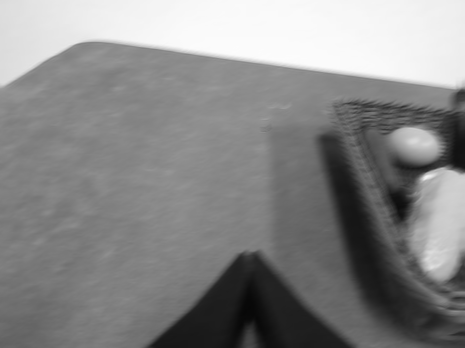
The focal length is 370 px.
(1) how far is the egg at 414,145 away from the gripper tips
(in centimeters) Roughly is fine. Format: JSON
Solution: {"result_cm": 34}
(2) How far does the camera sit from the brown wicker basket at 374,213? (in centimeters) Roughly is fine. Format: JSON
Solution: {"result_cm": 26}
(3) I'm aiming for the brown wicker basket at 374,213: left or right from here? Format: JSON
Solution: {"result": "right"}
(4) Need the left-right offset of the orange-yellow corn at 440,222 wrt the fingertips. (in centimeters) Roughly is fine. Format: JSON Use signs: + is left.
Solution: {"left_cm": -14}
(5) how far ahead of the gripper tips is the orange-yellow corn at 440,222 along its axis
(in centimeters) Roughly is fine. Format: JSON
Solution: {"result_cm": 13}
